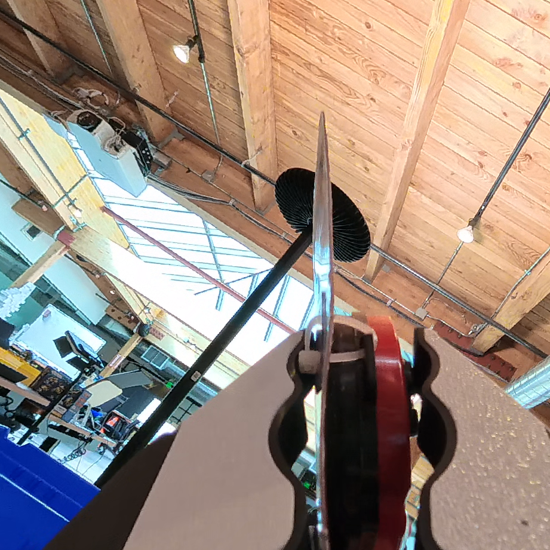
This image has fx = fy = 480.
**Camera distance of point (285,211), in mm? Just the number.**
1936

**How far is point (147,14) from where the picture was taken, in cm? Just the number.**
454.8

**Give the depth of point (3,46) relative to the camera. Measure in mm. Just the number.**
5774

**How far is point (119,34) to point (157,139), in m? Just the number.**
0.988

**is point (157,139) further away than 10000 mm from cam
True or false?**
False.

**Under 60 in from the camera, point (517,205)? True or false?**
False.

